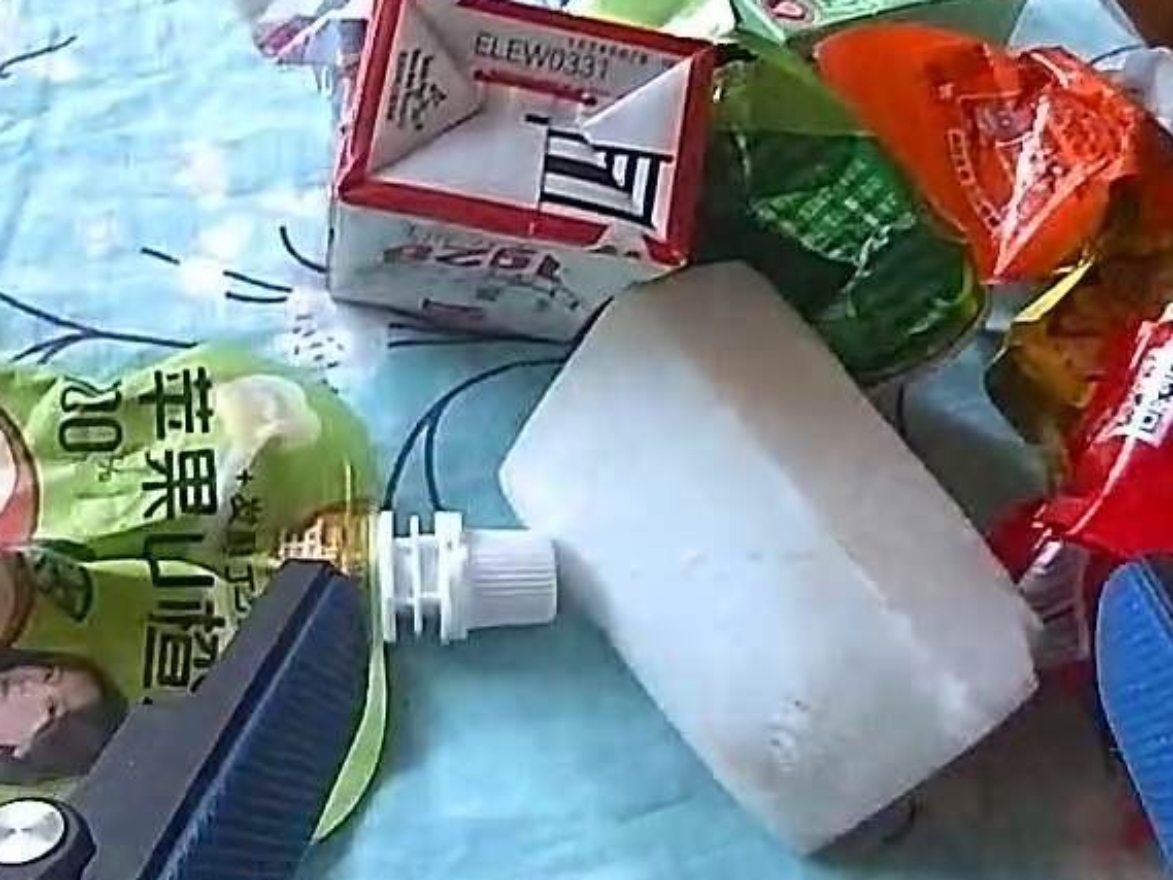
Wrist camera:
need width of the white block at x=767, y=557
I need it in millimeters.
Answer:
I'd put it at 50 mm.
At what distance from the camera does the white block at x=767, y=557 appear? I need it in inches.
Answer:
6.5 in or so.
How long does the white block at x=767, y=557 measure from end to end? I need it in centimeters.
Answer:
Around 7.8 cm long.
